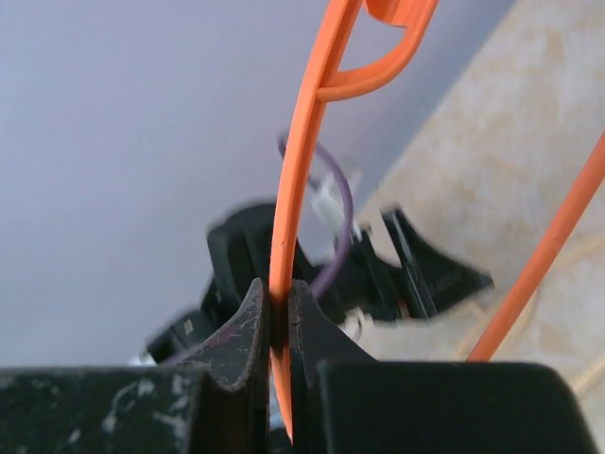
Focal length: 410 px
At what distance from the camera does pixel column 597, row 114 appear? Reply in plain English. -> 17.9 inches from the camera.
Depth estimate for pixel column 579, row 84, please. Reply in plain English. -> Depth: 19.0 inches.
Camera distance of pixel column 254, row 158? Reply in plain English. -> 22.7 inches from the camera.
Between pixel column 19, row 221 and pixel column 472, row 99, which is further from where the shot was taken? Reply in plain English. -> That would be pixel column 472, row 99.
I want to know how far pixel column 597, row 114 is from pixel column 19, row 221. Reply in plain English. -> approx 26.6 inches
